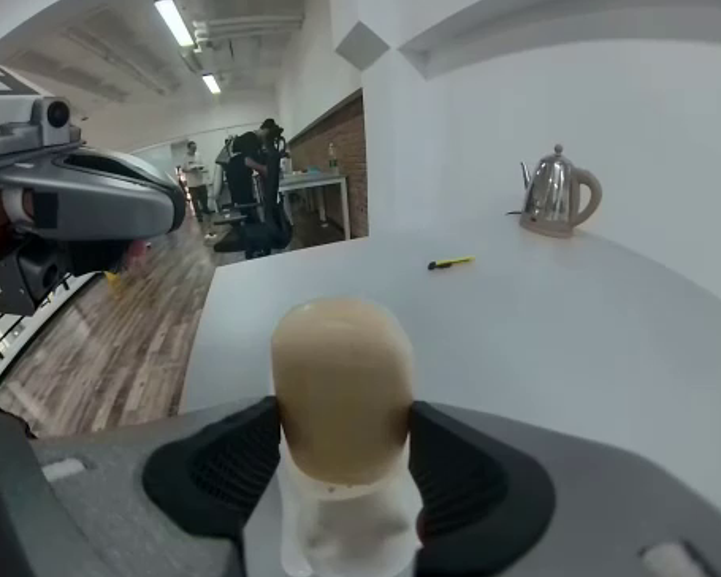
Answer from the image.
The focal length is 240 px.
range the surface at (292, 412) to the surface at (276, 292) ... 268 mm
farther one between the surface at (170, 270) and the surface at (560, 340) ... the surface at (170, 270)
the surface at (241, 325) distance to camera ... 267 mm
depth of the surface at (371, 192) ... 1398 mm
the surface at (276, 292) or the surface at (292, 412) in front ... the surface at (292, 412)
